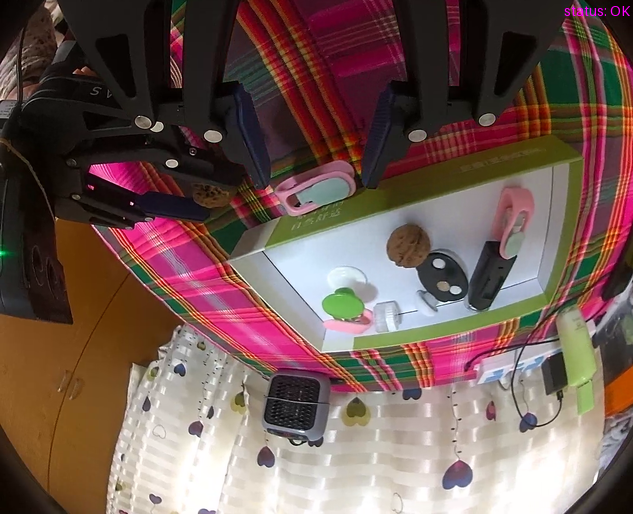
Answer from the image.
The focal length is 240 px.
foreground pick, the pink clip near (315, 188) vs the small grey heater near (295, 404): the pink clip
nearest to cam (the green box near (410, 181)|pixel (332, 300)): the green box near (410, 181)
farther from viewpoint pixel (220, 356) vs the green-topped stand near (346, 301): pixel (220, 356)
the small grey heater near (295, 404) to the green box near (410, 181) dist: 39cm
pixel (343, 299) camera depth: 18cm
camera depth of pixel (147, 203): 14cm
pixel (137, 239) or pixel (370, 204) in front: pixel (370, 204)
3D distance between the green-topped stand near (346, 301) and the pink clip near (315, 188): 9cm
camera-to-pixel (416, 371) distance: 34cm
